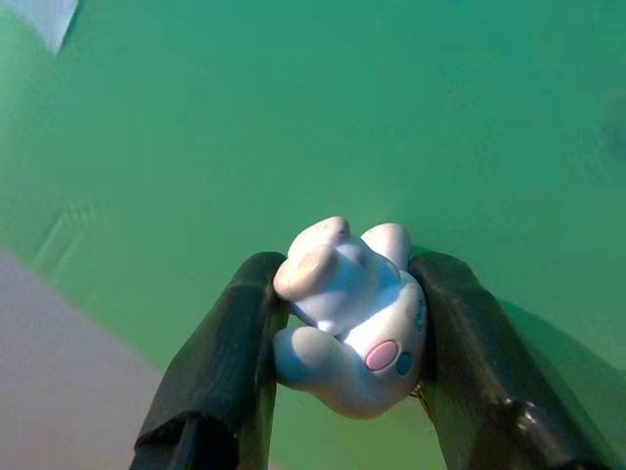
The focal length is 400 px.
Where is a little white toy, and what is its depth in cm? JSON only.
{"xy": [348, 286], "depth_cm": 7.7}
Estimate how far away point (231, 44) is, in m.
0.095
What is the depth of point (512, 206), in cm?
9.5
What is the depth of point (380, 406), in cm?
7.6
